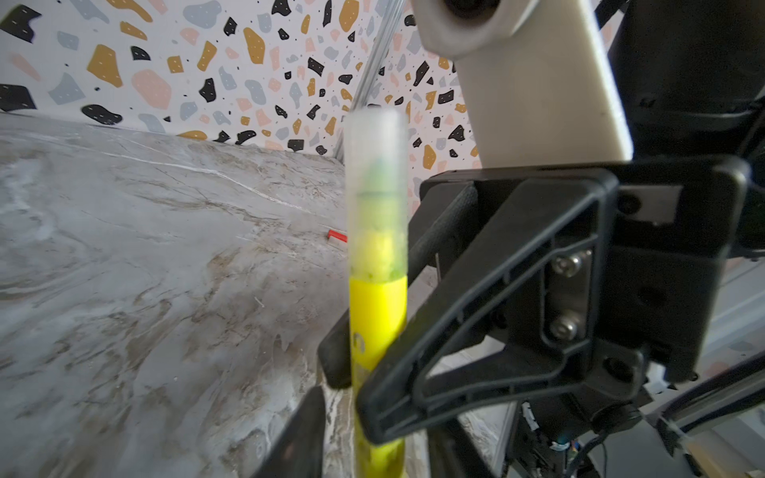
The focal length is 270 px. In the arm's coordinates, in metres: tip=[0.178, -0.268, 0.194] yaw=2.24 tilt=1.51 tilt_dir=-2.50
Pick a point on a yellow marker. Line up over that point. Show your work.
Yellow marker: pixel (381, 274)
Where the gripper would land: (376, 407)
Offset right in the picture ≈ -0.023 m
Offset up in the picture ≈ -0.002 m
Picture right, in the arm's axes = (cos(yaw), sin(yaw)) = (cos(2.24), sin(2.24)) = (-0.620, 0.784)
Picture up, in the arm's axes = (-sin(yaw), cos(yaw)) = (-0.784, -0.620)
Move = offset right × picture right + offset up × picture up = -0.023 × (-0.620, 0.784) + (-0.002) × (-0.784, -0.620) = (0.016, -0.017) m
New position = tip + move = (0.178, -0.268) + (0.016, -0.017) = (0.194, -0.285) m
Length of the move = √(0.016² + (-0.017)²) = 0.023 m
Lined up before the move (within 0.02 m)? 0.023 ≥ 0.02, so no
